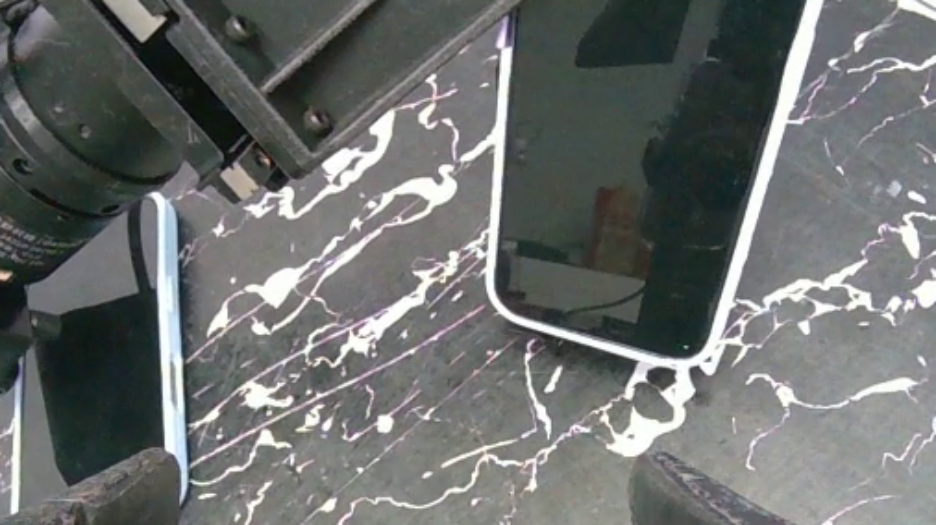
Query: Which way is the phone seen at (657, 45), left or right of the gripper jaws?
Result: Right.
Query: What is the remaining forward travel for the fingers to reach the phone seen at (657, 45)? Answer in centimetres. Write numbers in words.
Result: Eleven centimetres.
